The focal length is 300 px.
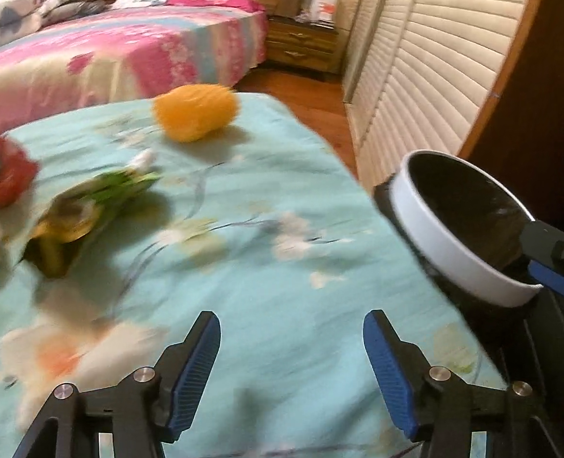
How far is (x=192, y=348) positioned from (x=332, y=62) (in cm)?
252.6

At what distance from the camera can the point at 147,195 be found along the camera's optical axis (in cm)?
21.8

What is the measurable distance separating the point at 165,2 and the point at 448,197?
7.048 ft

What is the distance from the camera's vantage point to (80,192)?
6.07 inches

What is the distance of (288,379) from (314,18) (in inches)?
92.48

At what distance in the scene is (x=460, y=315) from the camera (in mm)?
193

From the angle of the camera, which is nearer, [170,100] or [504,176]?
[170,100]

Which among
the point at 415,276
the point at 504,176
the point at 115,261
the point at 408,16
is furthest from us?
the point at 408,16

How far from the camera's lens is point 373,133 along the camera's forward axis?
1110mm

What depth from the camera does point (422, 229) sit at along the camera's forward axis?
0.721 ft

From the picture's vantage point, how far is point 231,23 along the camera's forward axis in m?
1.137

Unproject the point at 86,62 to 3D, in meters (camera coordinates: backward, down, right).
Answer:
(-0.488, -0.370, -0.432)

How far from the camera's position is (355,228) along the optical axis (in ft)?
0.768

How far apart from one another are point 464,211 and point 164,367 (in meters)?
0.373

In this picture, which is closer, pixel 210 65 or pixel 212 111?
pixel 212 111

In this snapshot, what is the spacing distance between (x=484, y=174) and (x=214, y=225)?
0.321 metres

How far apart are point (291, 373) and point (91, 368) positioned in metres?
0.106

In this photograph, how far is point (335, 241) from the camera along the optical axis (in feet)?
0.721

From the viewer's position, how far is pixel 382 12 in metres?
1.270

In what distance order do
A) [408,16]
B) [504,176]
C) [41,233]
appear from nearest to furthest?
[41,233]
[504,176]
[408,16]

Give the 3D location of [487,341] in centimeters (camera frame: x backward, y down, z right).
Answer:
(-19.3, 9.0, 16.7)

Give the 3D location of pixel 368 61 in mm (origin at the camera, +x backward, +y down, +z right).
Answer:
(-1442, -929, 467)

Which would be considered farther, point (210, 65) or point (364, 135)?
point (364, 135)
